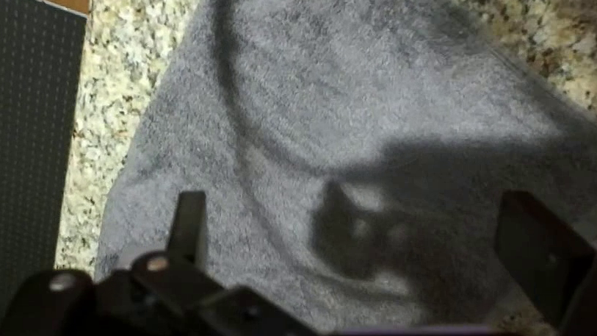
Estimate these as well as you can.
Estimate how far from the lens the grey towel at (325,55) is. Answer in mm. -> 371
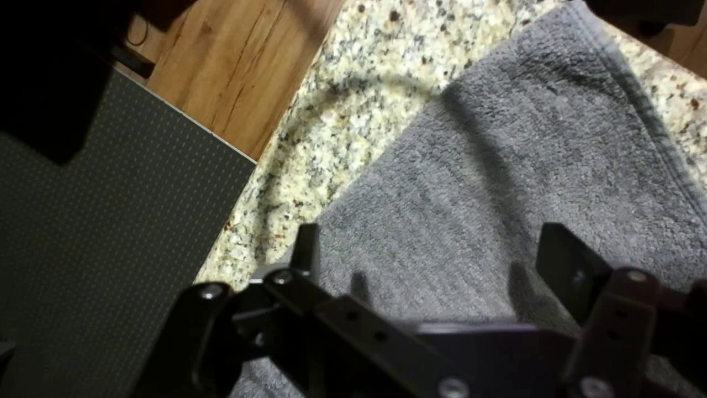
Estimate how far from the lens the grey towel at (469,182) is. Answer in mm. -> 264
